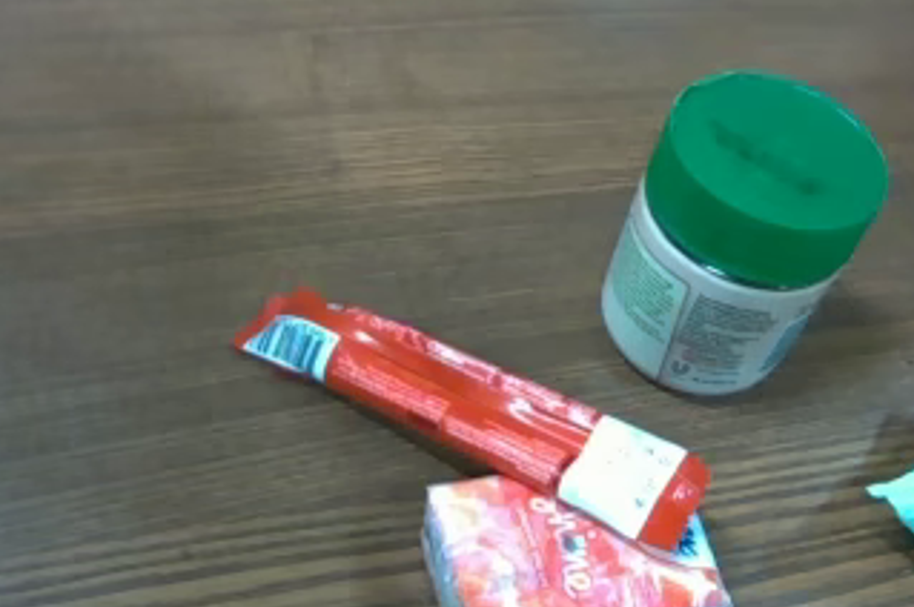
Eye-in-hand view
### Longest side of the green-lidded jar @ column 766, row 187 — how long in metres?
0.101 m.

